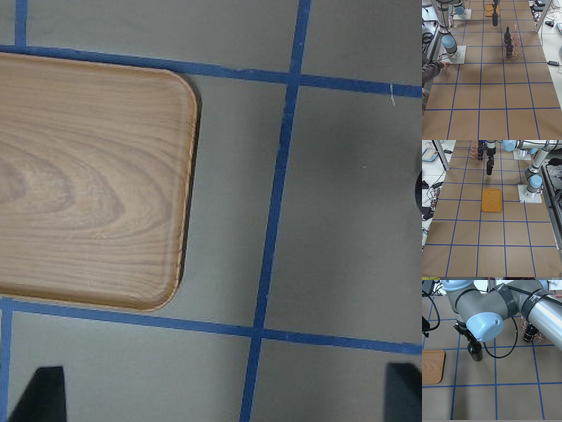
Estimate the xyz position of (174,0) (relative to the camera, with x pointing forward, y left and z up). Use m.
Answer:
(0.443, 0.031, 0.182)

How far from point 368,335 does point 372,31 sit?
0.28 m

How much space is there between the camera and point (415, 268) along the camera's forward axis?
50.3 cm

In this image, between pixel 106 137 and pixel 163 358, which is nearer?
pixel 106 137

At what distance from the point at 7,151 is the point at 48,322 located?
0.17 metres

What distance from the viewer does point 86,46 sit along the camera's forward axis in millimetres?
450

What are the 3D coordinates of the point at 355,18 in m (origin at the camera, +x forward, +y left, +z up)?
(0.450, -0.125, 0.166)

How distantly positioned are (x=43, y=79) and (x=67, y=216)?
0.414 ft

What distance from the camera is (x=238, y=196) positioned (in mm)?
483

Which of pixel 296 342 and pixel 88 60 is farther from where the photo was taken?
pixel 296 342

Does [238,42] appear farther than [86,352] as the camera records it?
No

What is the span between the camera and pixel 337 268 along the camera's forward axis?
1.644ft

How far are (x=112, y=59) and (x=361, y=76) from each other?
21.9 cm

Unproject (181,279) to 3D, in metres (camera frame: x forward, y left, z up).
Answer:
(0.500, 0.028, -0.064)

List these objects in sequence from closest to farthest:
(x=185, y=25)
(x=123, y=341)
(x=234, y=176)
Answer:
1. (x=185, y=25)
2. (x=234, y=176)
3. (x=123, y=341)

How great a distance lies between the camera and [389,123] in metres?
0.47

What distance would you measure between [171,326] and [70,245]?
0.407 feet

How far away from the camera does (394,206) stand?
1.603 feet

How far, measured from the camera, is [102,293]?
500mm

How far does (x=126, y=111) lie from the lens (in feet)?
1.51

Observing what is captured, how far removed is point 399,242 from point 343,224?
0.182 feet

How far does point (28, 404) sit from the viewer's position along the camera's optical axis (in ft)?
0.41

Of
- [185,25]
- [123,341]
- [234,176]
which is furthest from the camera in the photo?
[123,341]
